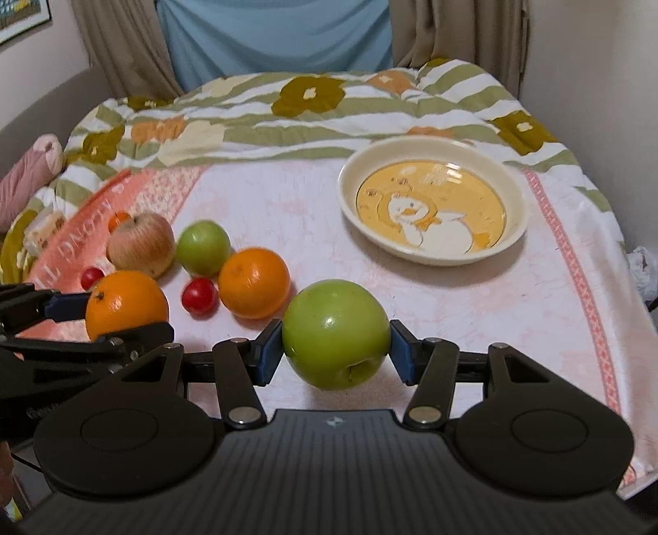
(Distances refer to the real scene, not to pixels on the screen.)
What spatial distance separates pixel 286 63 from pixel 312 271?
144.3 cm

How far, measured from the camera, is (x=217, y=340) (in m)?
0.235

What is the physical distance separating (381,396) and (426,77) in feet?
3.948

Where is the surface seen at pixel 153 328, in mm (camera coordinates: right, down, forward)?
(-97, 41, 143)

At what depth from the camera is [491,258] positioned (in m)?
0.262

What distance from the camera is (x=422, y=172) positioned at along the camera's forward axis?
34.8 centimetres

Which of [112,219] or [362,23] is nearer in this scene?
[112,219]

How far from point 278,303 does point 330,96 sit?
825mm

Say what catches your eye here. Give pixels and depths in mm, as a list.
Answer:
- pink cloth [288,197]: 347 mm
- cream bowl [522,193]: 270 mm
- green apple [336,333]: 116 mm

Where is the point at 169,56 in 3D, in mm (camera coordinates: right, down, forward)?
(-843, -1013, 1171)

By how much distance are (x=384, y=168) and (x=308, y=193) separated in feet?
0.313

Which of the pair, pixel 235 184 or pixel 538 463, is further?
pixel 235 184

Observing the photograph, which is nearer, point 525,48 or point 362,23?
point 525,48

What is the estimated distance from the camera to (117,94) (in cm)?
121.9

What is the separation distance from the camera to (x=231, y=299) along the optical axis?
225 mm

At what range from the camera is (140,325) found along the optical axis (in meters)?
0.139

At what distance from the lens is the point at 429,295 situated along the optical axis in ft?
0.805

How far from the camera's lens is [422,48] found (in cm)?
101.1
